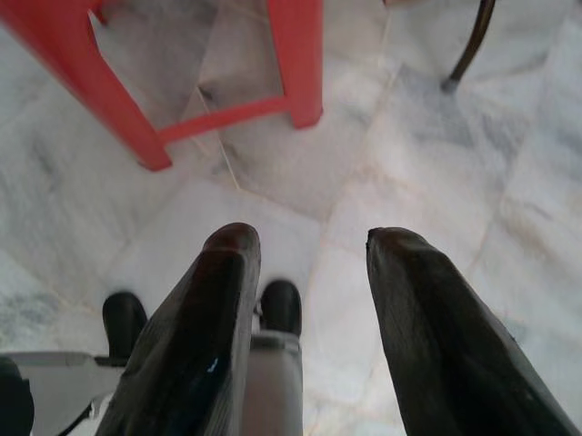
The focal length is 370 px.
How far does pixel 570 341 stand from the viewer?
0.65m

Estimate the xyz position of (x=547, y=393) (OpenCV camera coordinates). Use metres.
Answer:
(0.038, 0.027, 0.053)

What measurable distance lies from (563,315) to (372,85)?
21.43 inches

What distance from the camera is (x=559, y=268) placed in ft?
2.16

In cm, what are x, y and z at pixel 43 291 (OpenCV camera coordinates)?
(-43.3, 14.0, 64.1)

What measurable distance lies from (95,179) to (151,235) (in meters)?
0.14

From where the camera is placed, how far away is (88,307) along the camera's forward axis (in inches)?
25.15

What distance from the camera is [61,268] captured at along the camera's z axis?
644 millimetres

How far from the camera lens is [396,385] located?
73 millimetres

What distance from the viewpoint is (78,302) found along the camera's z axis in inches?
25.18

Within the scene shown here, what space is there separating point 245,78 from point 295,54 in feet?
0.85

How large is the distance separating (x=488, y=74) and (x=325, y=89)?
1.034ft

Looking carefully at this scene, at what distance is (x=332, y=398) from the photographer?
0.62 m

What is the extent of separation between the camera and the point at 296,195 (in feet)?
2.15

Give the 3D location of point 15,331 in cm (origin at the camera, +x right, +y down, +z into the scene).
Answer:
(-47.7, 20.9, 63.7)

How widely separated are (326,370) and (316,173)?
1.140 feet

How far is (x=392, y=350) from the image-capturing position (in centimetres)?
7.4

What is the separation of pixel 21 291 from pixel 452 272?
2.532ft
